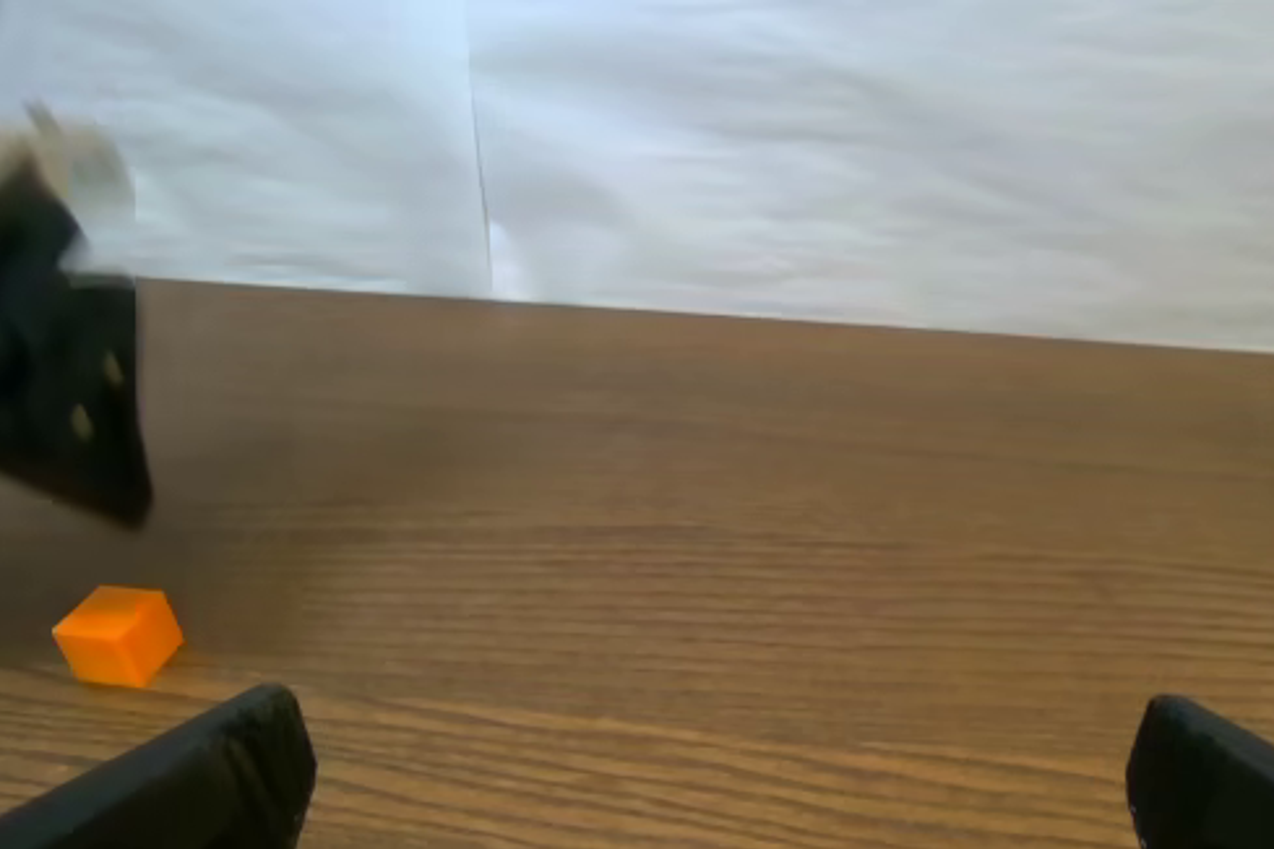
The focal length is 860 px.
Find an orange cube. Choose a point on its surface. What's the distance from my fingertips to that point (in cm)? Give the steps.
Where the fingertips would meet: at (717, 740), depth ≈ 9.9 cm
Orange cube: at (121, 628), depth ≈ 31.1 cm
Forward = object depth - fingertip depth = 31.1 - 9.9 = 21.2 cm
Right of the fingertips ≈ -21.8 cm
Down from the fingertips ≈ 2.5 cm
Total distance = √(forward² + right² + down²) = √(21.2² + (-21.8)² + 2.5²) = 30.5 cm
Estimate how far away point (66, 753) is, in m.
0.294
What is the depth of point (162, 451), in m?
0.461
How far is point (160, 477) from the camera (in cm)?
44.3
